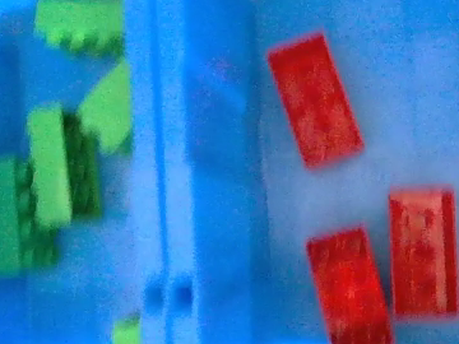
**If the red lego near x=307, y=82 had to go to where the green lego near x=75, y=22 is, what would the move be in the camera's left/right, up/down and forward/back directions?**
Left by 12.5 cm / up by 3.4 cm / forward by 0.4 cm

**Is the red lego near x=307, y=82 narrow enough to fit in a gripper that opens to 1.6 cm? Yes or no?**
No

